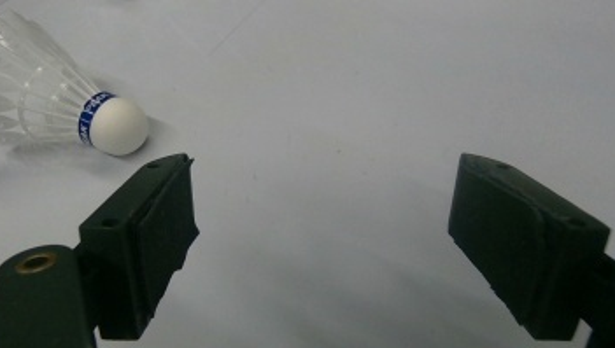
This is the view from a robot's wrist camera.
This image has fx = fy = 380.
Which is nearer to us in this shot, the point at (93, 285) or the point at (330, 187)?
the point at (93, 285)

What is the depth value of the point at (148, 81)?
20.5 cm

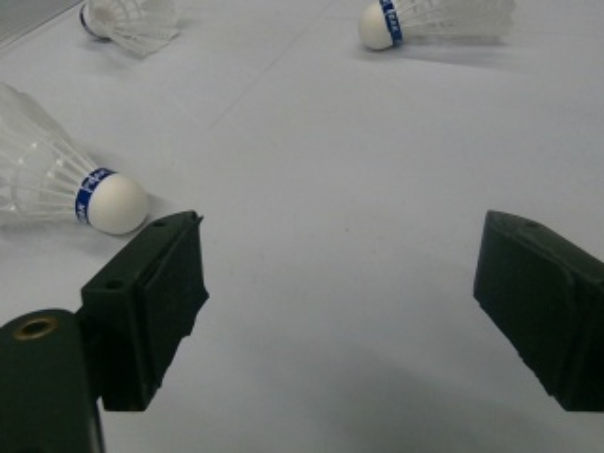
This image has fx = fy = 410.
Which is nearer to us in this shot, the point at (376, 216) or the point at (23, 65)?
the point at (376, 216)

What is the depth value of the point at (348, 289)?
14.6 cm

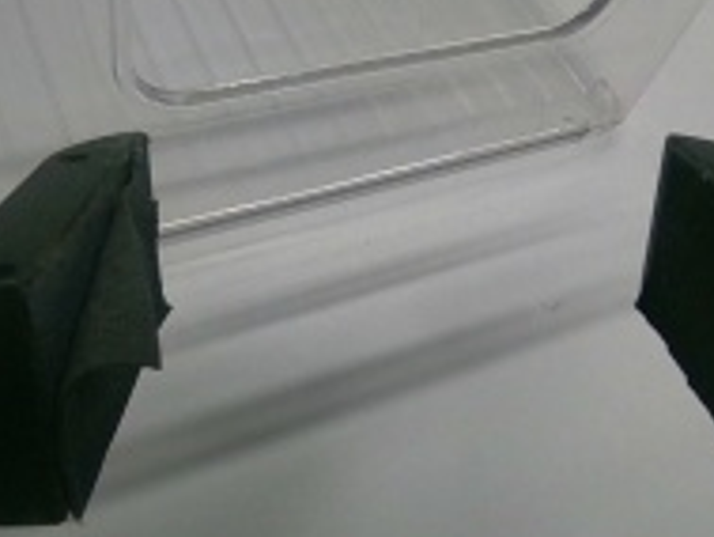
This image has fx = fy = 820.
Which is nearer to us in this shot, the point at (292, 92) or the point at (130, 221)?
the point at (130, 221)

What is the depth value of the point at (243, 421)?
14.0 cm

